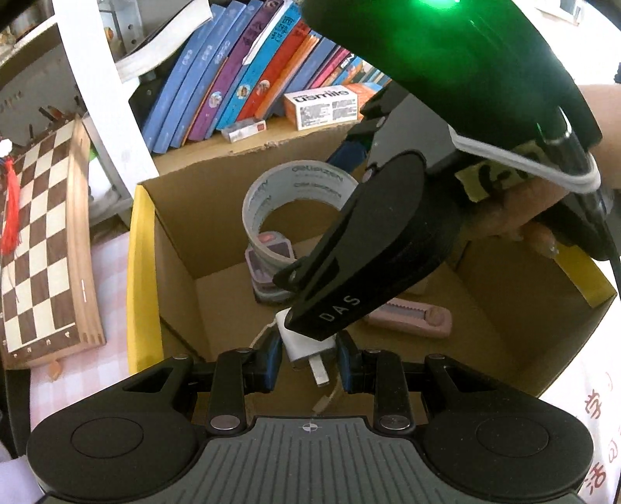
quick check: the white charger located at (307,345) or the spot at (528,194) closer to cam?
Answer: The spot at (528,194) sits closer.
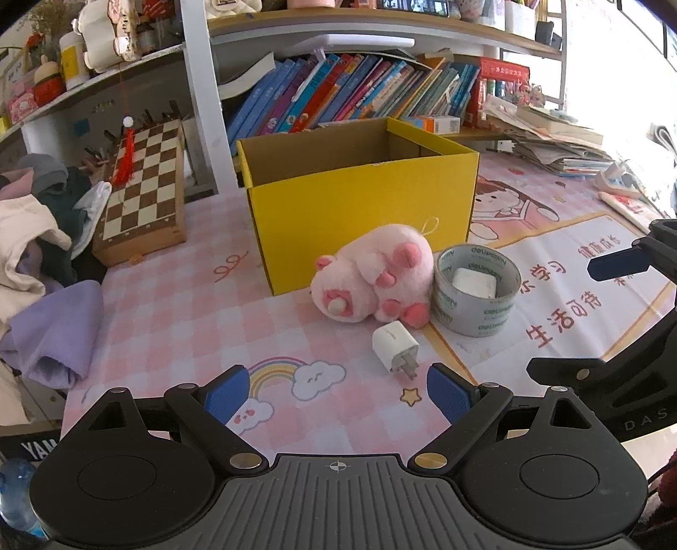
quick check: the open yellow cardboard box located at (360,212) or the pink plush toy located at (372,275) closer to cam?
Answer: The pink plush toy sits closer.
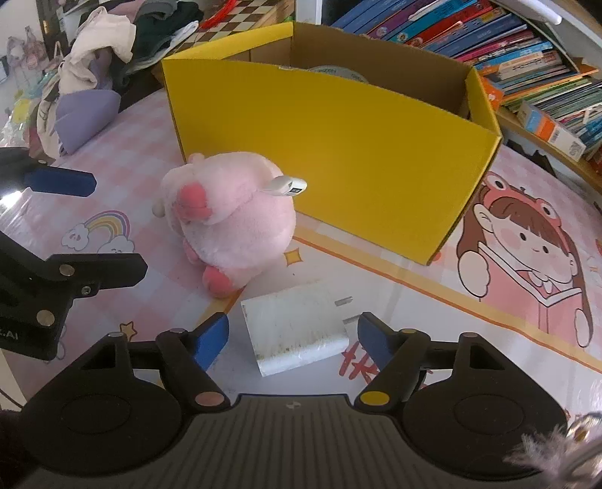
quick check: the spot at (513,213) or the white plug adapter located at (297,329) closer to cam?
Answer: The white plug adapter located at (297,329) sits closer.
